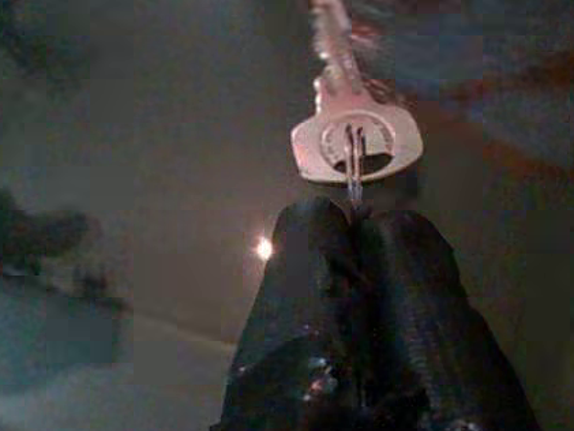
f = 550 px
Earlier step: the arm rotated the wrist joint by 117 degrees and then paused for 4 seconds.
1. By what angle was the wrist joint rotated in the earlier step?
117 degrees
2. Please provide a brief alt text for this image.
Dark gripper fingers with a metal key at their tips
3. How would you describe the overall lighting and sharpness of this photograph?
Dim and somewhat blurry
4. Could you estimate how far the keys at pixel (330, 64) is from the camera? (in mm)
128 millimetres
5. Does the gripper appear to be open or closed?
Closed, or nearly so
